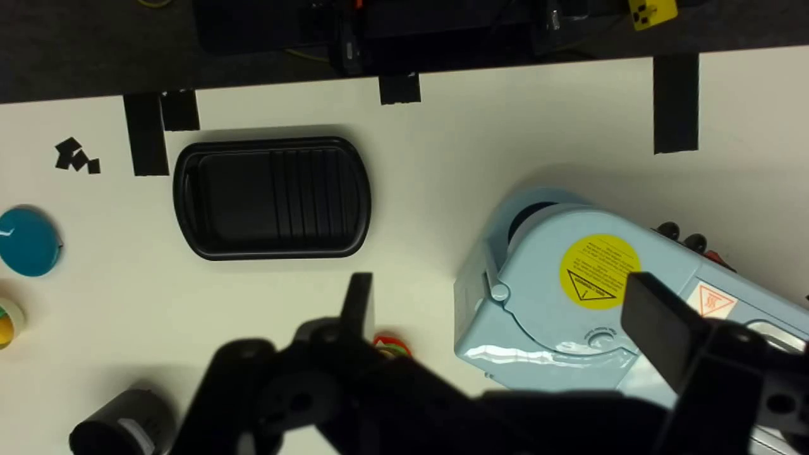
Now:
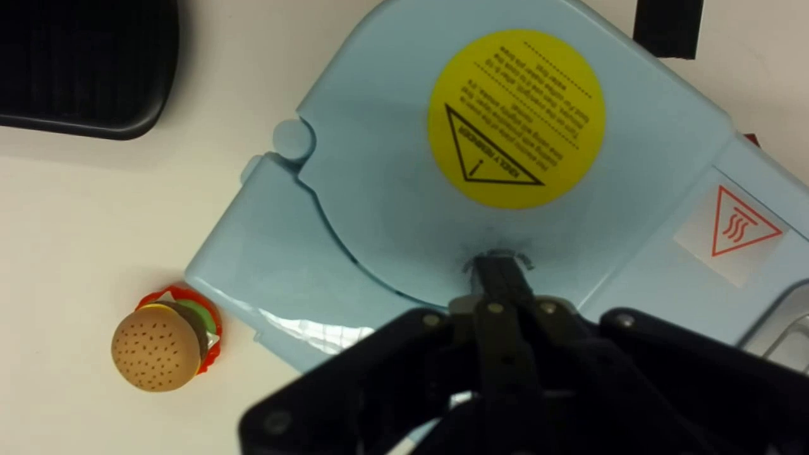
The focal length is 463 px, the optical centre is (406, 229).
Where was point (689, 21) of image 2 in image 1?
[691, 127]
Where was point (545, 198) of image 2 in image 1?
[617, 302]
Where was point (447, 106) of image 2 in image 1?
[568, 270]
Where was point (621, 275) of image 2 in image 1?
hidden
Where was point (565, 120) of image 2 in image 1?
[622, 269]
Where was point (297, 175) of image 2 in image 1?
[504, 307]
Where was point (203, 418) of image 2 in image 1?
hidden
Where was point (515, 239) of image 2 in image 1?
[606, 321]
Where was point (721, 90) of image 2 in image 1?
[719, 166]
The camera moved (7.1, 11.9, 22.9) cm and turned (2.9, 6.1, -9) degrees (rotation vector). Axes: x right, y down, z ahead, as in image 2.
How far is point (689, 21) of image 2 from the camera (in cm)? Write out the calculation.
Match in image 1: (691, 127)
Lens distortion: small
With the camera's turn undone = (691, 127) rotated by (-2.9, -6.1, 9) degrees = (635, 195)
Disparity in y = 195 - 21 = 174 px
Pixels from centre = 195 - 229 = -34 px
Depth = (focal length * move down - pixels from centre * move ahead) / disparity = (463 * 11.9 - (-34) * 22.9) / 174 = (5509.7 - (-778.6)) / 174 = 6288.3 / 174 = 36.1 cm
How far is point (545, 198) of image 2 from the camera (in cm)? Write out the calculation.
Match in image 1: (617, 302)
Lens distortion: small
With the camera's turn undone = (617, 302) rotated by (-2.9, -6.1, 9) degrees = (547, 350)
Disparity in y = 350 - 198 = 152 px
Pixels from centre = 350 - 229 = 121 px
Depth = (focal length * move down - pixels from centre * move ahead) / disparity = (463 * 11.9 - 121 * 22.9) / 152 = (5509.7 - 2770.9) / 152 = 2738.8 / 152 = 18.0 cm
